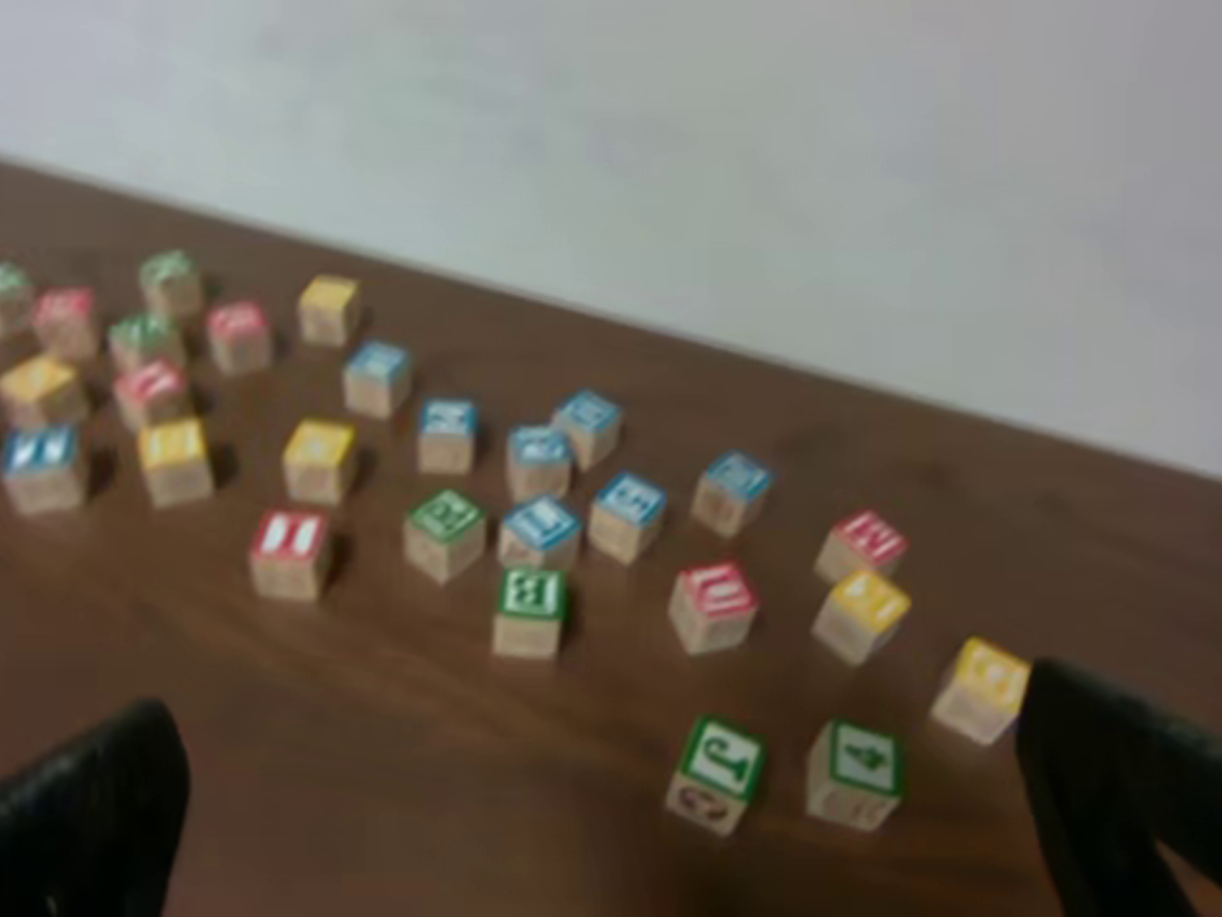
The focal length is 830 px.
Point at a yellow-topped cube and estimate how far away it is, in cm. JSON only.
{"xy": [866, 607], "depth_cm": 40.2}
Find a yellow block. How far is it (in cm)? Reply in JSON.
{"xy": [174, 441], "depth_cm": 43.6}
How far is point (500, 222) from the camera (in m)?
0.603
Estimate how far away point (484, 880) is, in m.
0.321
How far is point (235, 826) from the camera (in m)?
0.326
